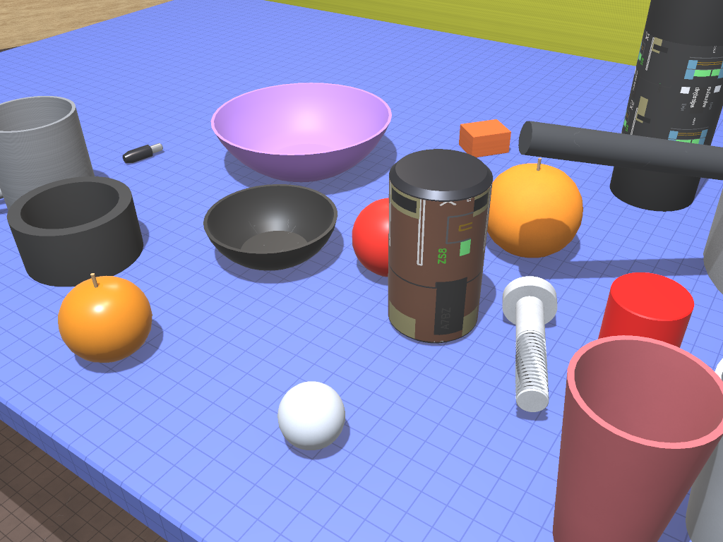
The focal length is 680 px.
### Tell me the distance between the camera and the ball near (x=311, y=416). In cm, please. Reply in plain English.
The camera depth at the ball near (x=311, y=416) is 38.2 centimetres.

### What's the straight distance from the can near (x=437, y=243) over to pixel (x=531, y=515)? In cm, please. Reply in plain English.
The distance separating the can near (x=437, y=243) and pixel (x=531, y=515) is roughly 16.7 centimetres.

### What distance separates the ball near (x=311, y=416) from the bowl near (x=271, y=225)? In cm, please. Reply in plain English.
A straight line from the ball near (x=311, y=416) to the bowl near (x=271, y=225) would be 25.4 centimetres long.

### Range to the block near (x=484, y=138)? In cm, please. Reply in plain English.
The block near (x=484, y=138) sits 70.5 centimetres from the camera.

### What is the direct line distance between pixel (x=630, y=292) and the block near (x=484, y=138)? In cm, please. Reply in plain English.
In the real scene, pixel (x=630, y=292) and the block near (x=484, y=138) are separated by 34.4 centimetres, point to point.

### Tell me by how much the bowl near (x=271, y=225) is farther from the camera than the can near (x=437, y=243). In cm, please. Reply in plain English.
The distance from the camera to the bowl near (x=271, y=225) minus the distance to the can near (x=437, y=243) comes out to 17.2 centimetres.

